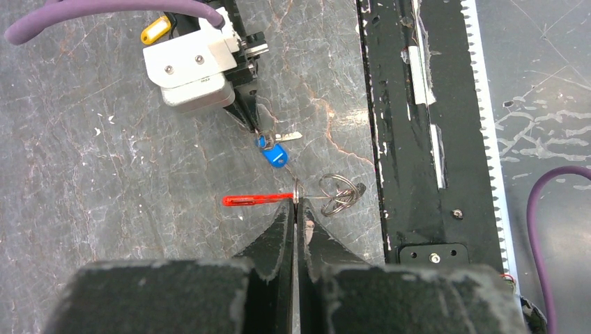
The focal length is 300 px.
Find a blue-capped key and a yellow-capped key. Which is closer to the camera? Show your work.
Blue-capped key: at (276, 154), depth ~ 35.2 cm
Yellow-capped key: at (159, 28), depth ~ 38.7 cm
Comparison: 35.2 < 38.7
Answer: blue-capped key
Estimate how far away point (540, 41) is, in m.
0.33
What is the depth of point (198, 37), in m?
0.18
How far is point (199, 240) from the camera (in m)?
0.36
